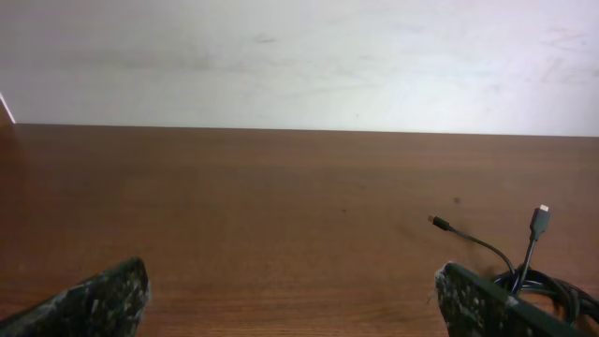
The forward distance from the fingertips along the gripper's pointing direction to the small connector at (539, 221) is 17.7 centimeters.
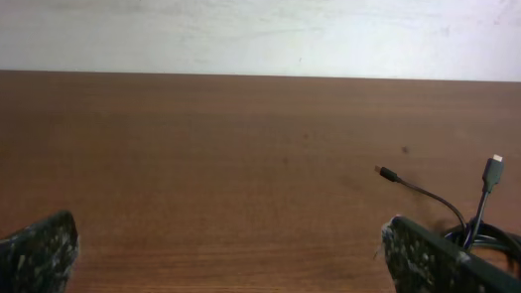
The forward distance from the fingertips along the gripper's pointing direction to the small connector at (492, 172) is 17.6 centimeters.
